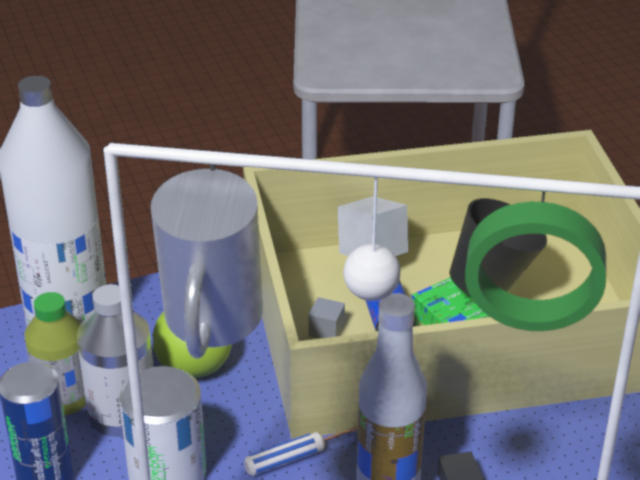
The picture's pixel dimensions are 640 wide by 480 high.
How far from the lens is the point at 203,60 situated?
11.804 ft

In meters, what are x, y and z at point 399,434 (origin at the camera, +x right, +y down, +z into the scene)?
(0.070, 0.172, 1.232)

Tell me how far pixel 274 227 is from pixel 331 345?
301 mm

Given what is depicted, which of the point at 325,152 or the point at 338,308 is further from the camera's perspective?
the point at 325,152

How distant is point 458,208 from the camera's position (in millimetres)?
1610

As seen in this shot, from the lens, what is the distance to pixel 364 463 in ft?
4.172

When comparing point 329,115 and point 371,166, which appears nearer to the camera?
point 371,166

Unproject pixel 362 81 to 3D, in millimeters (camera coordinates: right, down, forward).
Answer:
(81, -301, 2648)

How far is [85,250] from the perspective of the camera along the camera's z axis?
1.389m

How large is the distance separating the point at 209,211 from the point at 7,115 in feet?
8.514

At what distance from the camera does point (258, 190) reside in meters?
1.495

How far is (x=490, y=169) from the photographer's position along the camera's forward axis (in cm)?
158.4

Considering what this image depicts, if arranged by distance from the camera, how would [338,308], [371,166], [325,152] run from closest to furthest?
[371,166] < [338,308] < [325,152]

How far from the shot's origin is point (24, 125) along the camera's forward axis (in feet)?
4.296

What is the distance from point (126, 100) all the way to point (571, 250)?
2.028 m

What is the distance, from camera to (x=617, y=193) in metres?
0.897

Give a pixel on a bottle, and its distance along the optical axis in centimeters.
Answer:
[51, 203], 133.4 centimeters

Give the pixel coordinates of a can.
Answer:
(166, 425)

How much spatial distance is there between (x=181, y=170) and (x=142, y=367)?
190.4 centimetres
